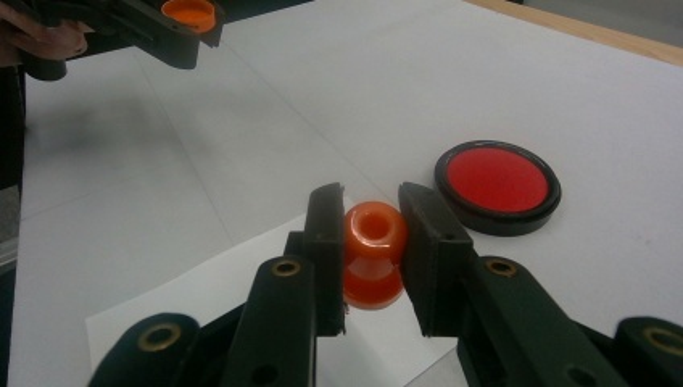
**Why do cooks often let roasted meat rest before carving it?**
Resting helps the meat keep its juices when it is cut.

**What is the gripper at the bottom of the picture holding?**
It is holding a shiny orange object with a rounded knob, which looks like a small stamp.

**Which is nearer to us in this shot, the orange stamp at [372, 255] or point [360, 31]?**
The orange stamp at [372, 255]

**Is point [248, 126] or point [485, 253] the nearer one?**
Point [485, 253]

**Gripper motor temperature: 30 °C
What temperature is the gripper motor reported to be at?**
The gripper motor is reported to be at 30 °C.

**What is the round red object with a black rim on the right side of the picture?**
Inkpad

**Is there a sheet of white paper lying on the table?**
Yes

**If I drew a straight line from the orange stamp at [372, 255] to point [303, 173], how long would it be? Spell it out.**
Sixteen centimetres

